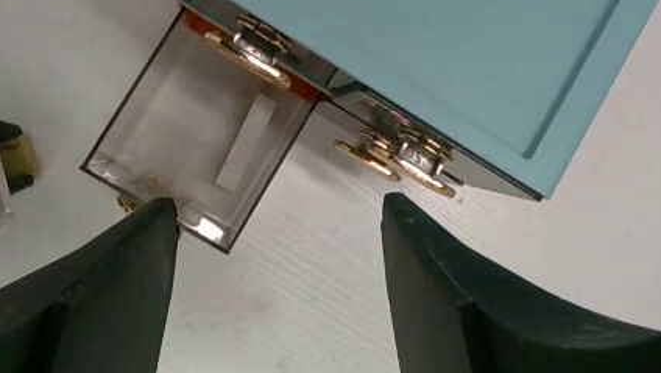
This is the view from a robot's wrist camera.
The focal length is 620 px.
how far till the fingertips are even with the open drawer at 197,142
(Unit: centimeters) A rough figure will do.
Around 14 cm to go.
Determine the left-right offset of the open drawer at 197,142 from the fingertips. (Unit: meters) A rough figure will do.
Should be 0.05 m to the left.
